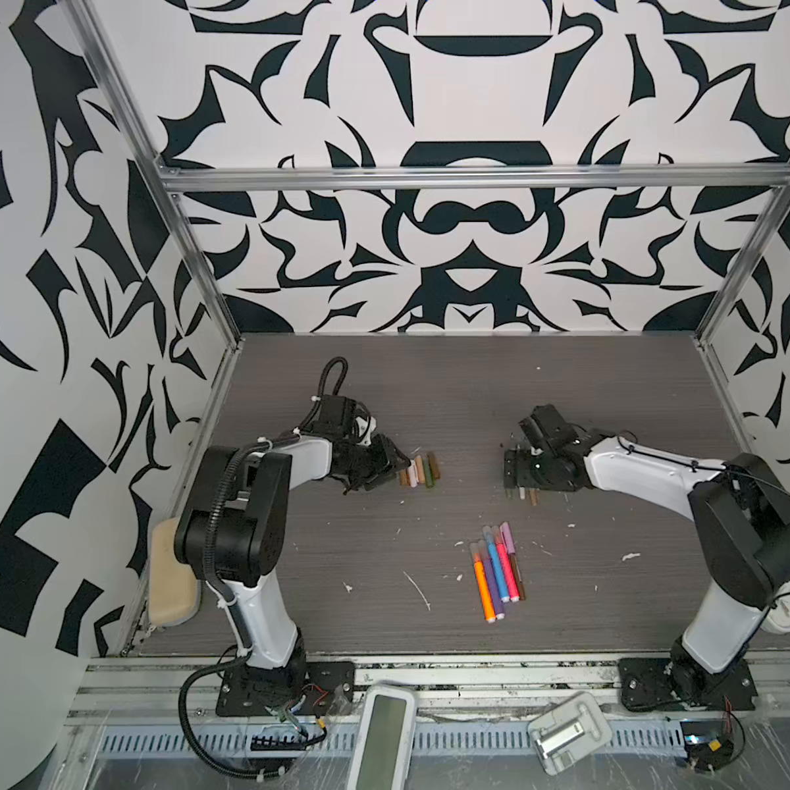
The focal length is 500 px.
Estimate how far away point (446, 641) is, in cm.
79.7
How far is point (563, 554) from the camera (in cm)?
88.8
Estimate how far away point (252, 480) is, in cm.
52.3
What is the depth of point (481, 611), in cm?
82.3
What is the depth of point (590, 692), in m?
0.75
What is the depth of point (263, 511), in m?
0.51
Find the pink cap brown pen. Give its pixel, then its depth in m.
(509, 540), 0.893 m
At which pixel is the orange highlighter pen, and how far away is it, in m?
(484, 593), 0.836 m
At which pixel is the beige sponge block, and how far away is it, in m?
(169, 605), 0.801 m
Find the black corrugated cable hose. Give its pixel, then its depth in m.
(240, 652), 0.619 m
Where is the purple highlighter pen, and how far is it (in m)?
(489, 577), 0.851 m
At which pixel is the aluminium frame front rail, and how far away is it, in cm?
(444, 688), 76.3 cm
